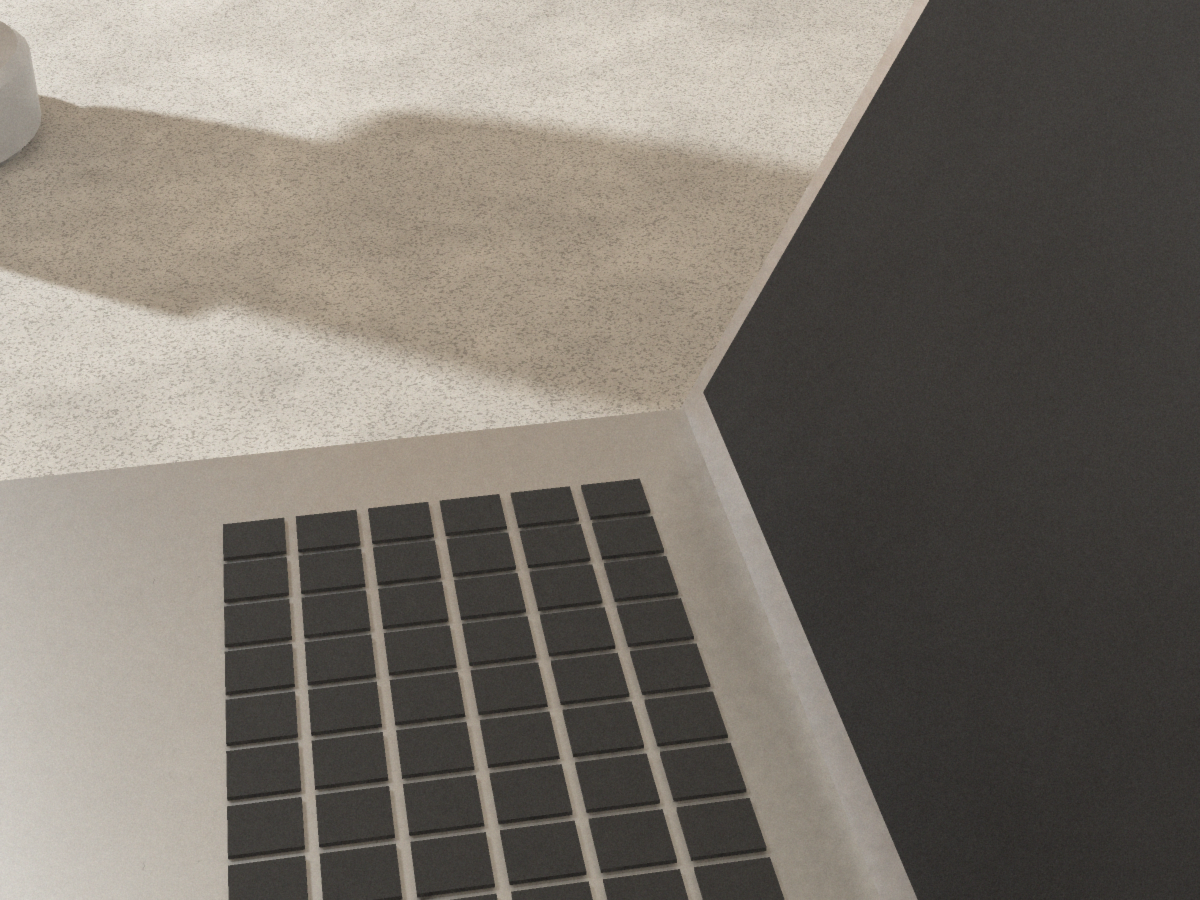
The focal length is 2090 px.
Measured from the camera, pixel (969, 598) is seventeen inches away.
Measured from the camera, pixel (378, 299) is twenty-seven inches away.
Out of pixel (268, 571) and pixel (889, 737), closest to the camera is pixel (889, 737).
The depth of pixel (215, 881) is seventeen inches.
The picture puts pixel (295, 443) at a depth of twenty-four inches.
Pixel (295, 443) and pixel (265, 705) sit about six inches from each other.
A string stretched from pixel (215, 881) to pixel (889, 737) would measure six inches.
